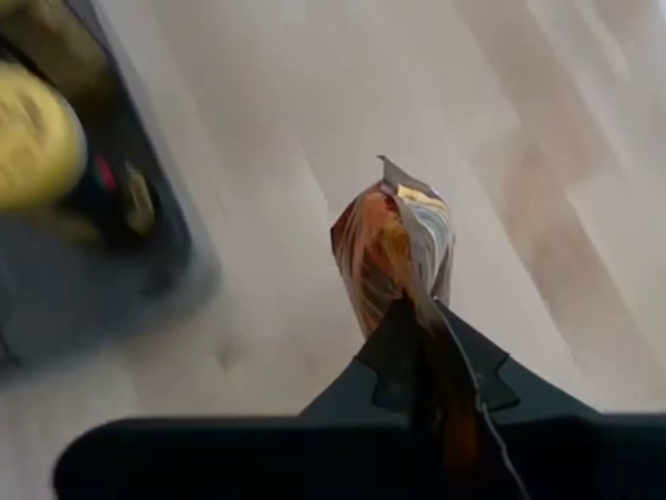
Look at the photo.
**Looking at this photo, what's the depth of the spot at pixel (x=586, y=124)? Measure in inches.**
11.3 in

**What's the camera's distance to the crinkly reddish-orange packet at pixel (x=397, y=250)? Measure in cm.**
10.9 cm

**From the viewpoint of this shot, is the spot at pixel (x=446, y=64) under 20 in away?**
yep

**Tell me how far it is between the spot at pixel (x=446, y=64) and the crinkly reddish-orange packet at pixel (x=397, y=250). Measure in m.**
0.231 m

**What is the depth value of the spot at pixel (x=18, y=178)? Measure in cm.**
16.1 cm

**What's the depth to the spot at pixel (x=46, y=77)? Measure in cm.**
22.9 cm

